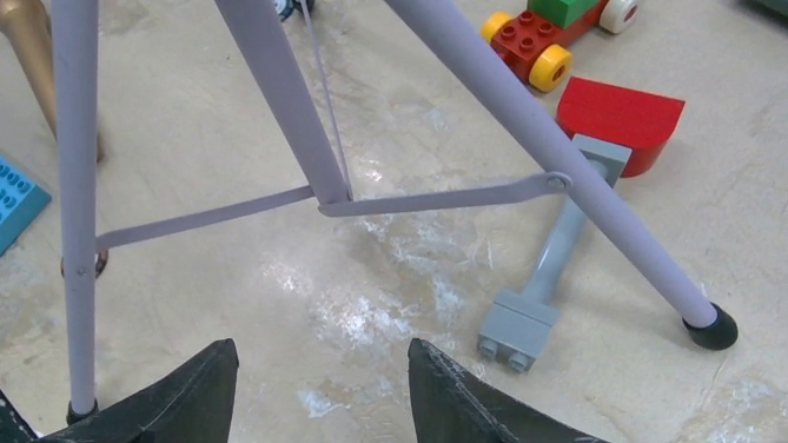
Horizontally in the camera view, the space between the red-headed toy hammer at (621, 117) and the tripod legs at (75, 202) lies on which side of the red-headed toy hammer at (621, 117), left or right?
left
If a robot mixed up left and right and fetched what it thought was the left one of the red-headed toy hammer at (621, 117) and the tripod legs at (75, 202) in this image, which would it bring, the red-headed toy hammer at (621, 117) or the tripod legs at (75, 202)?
the red-headed toy hammer
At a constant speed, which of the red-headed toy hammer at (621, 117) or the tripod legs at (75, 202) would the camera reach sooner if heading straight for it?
the tripod legs
